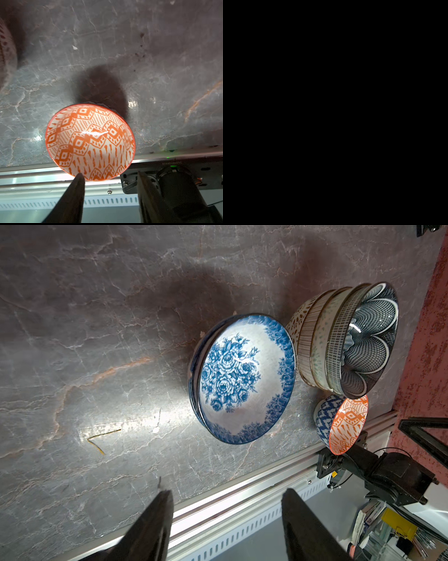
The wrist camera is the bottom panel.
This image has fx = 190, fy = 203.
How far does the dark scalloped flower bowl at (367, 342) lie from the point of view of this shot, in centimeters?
24.0
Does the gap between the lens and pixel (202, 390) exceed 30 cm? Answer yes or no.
no
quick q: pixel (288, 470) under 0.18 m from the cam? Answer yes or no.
no
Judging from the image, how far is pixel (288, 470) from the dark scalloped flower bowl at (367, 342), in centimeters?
25.5
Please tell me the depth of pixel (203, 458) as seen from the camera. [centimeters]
26.5
